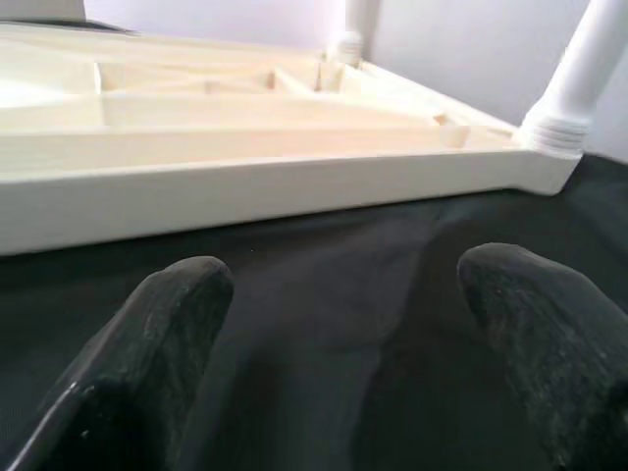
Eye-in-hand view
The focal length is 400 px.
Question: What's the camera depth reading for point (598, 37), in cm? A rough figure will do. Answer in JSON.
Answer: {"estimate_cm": 26}

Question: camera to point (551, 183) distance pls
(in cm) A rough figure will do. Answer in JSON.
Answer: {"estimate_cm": 28}

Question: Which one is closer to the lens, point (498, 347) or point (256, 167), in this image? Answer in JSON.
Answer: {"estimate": "point (498, 347)"}

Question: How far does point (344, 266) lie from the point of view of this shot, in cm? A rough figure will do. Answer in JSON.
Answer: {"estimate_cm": 19}

